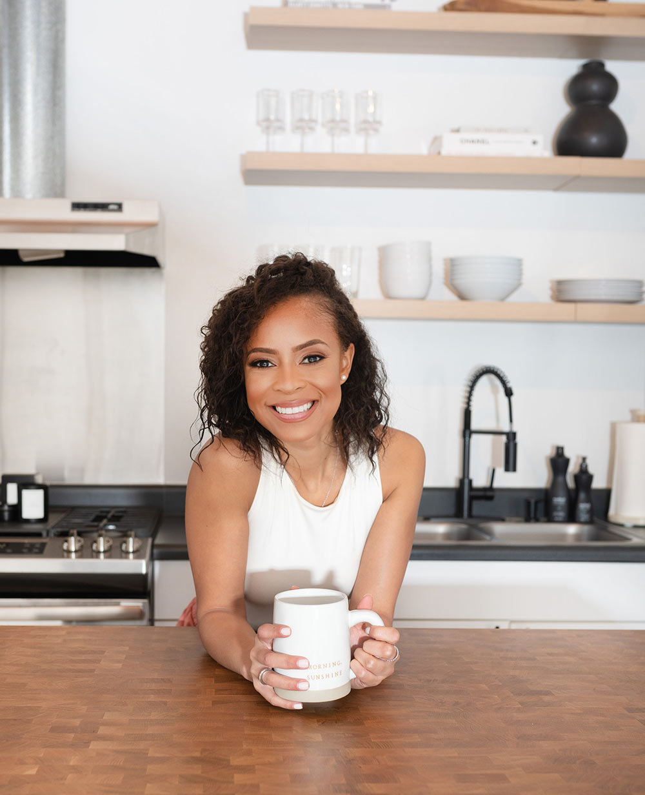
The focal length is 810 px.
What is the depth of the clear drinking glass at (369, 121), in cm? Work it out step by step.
Edges: (368, 90), (368, 152)
Actual size ~ 20.1 cm
Size in pixels = 152 - 90 = 62 px
Depth = focal length * actual size / size in pixels = 810 * 20.1 / 62 = 262.6 cm
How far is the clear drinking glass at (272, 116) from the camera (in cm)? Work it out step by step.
Edges: (269, 89), (269, 151)
Actual size ~ 19.9 cm
Size in pixels = 151 - 89 = 62 px
Depth = focal length * actual size / size in pixels = 810 * 19.9 / 62 = 260.0 cm
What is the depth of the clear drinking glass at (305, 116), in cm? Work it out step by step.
Edges: (303, 89), (303, 151)
Actual size ~ 20.0 cm
Size in pixels = 151 - 89 = 62 px
Depth = focal length * actual size / size in pixels = 810 * 20.0 / 62 = 261.3 cm
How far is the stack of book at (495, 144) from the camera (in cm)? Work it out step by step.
Edges: (430, 142), (544, 142)
Actual size ~ 35.9 cm
Size in pixels = 544 - 430 = 114 px
Depth = focal length * actual size / size in pixels = 810 * 35.9 / 114 = 255.1 cm
